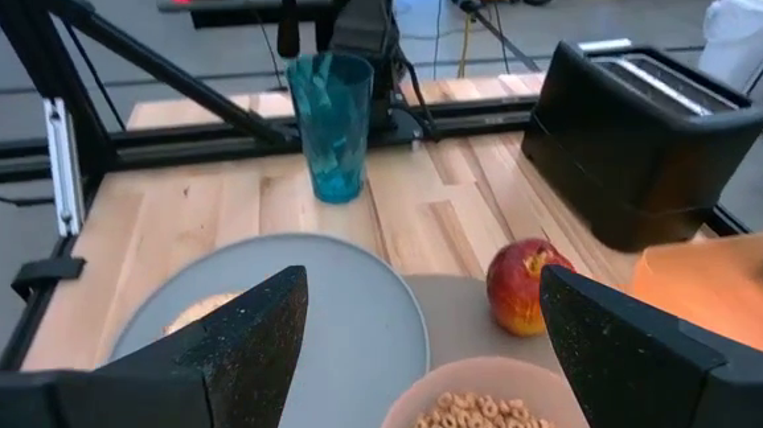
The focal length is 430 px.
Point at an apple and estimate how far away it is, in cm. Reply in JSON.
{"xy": [513, 278], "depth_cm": 35.1}
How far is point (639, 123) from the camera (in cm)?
41.1
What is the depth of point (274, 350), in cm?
8.2
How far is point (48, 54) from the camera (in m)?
0.445
